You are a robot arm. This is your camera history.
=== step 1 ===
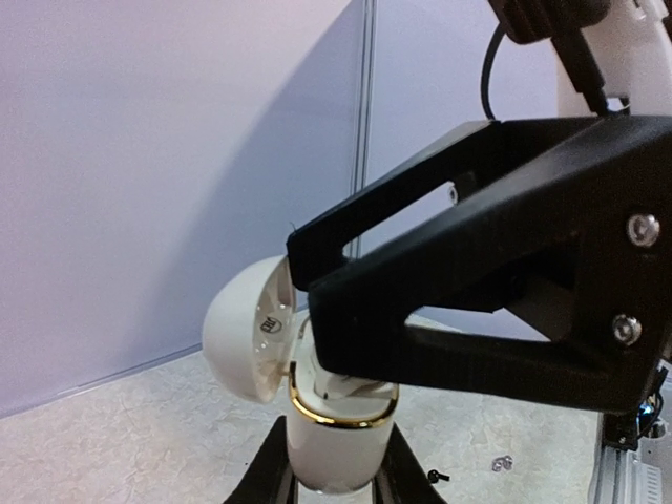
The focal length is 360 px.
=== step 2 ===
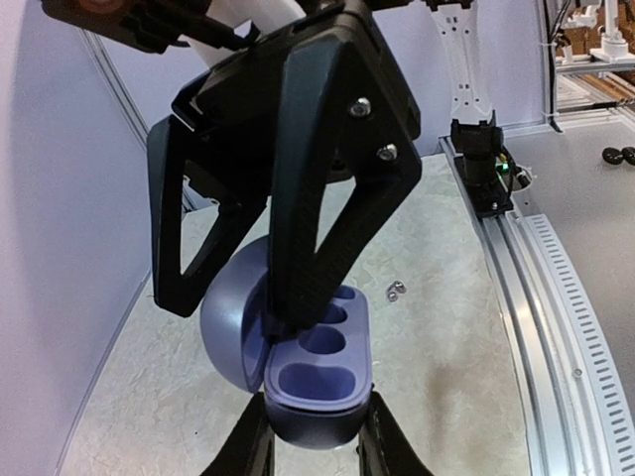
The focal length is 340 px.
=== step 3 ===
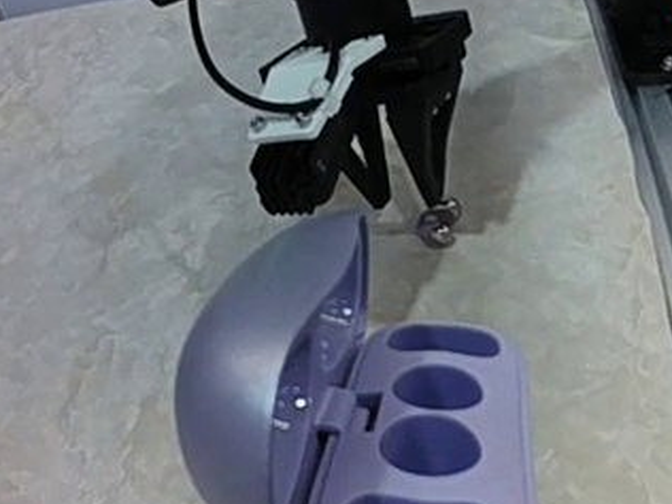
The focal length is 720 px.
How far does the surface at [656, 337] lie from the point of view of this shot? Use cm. 34.3 centimeters.
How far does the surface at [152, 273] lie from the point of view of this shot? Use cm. It's roughly 44.4 centimeters from the lens.
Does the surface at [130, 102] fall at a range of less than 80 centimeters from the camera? Yes
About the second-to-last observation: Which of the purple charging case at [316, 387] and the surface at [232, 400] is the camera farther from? The surface at [232, 400].
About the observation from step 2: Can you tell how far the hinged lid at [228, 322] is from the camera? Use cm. It's about 7.5 centimeters away.
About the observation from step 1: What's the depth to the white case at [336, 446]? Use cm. Close to 6.4 centimeters.
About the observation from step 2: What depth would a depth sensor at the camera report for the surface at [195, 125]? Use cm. About 14.2 centimeters.
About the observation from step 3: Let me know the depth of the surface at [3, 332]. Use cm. It's about 43.0 centimeters away.
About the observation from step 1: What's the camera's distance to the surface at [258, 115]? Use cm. Looks like 70.1 centimeters.
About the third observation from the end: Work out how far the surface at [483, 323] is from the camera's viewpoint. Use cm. 80.7 centimeters.
